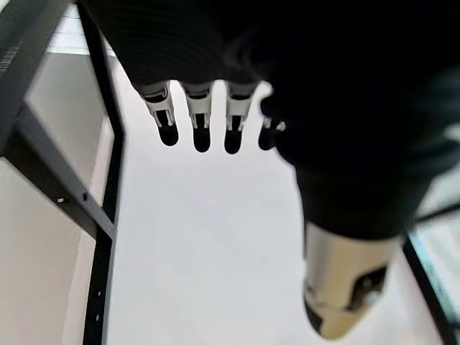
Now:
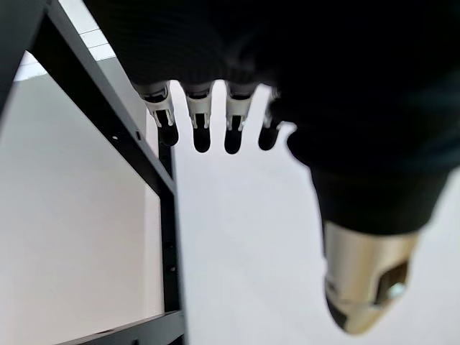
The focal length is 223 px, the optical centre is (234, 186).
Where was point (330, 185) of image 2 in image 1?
on the gripper
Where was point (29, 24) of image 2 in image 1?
moved
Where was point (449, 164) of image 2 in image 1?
on the gripper
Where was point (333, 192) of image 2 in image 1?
on the gripper
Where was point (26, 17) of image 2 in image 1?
moved
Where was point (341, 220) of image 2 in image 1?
on the gripper
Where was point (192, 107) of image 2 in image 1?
on the gripper
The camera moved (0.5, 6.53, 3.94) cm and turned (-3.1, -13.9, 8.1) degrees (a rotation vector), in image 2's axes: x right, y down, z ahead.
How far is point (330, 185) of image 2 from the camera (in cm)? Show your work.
In image 1: it moves with the camera, so can't triangulate
Estimated depth ~ 6.0 cm
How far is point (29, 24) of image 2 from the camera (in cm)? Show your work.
In image 1: it moved, so can't triangulate
Estimated depth ~ 8.0 cm
